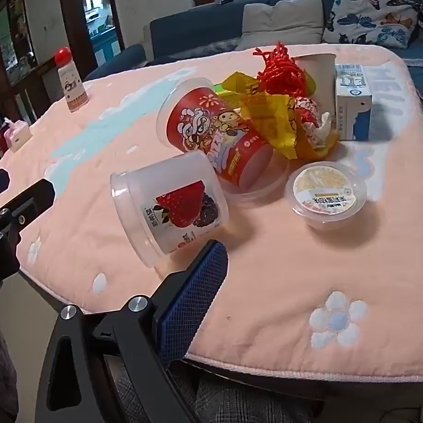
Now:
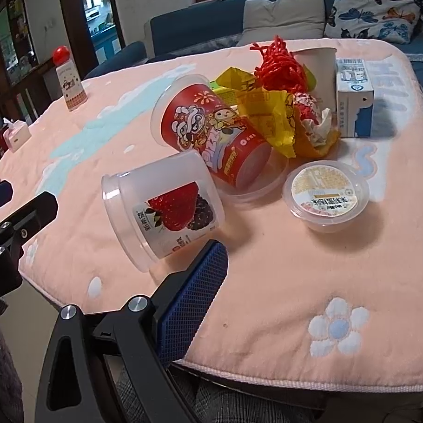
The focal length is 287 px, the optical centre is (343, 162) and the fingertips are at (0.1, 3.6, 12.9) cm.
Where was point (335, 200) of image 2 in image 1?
[335, 199]
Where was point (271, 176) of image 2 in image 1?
[273, 176]
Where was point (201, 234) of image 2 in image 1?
[205, 231]
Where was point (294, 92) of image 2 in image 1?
[296, 96]
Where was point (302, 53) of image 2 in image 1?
[302, 58]
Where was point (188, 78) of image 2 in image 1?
[194, 81]
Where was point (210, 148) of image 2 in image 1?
[215, 148]
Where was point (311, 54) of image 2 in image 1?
[311, 59]
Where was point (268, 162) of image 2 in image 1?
[270, 163]
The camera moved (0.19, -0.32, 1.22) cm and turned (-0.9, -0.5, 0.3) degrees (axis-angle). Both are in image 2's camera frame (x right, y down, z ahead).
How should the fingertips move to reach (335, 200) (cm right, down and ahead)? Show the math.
In image 1: (335, 199)
Lens distortion: small
With the camera's turn undone = (335, 199) rotated by (0.9, 0.5, -0.3) degrees = (338, 194)
Disparity in y = 194 - 200 = -6 px, too small to triangulate
Estimated depth ~ 23.1 cm
Right of the camera = (x - centre x) * depth / focal length = (335 - 343) * 23.1 / 287 = -0.6 cm
Down from the camera = (y - centre y) * depth / focal length = (200 - 162) * 23.1 / 287 = 3.1 cm
Offset = (right, down, depth) - fingertips = (-0.6, 3.1, 23.1) - (0.1, 3.6, 12.9) = (-0.7, -0.5, 10.2) cm
Is that point where the fingertips would close? no
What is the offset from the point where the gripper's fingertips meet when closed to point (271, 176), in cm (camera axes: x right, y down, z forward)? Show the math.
In image 1: (273, 176)
Lens distortion: small
With the camera's turn undone = (273, 176) rotated by (0.9, 0.5, -0.3) degrees = (276, 172)
Disparity in x = 276 - 271 = 5 px, too small to triangulate
Estimated depth ~ 28.7 cm
Right of the camera = (x - centre x) * depth / focal length = (271 - 343) * 28.7 / 287 = -7.2 cm
Down from the camera = (y - centre y) * depth / focal length = (176 - 162) * 28.7 / 287 = 1.4 cm
Offset = (right, down, depth) - fingertips = (-7.2, 1.4, 28.7) - (0.1, 3.6, 12.9) = (-7.3, -2.2, 15.8) cm
Is that point where the fingertips would close? no
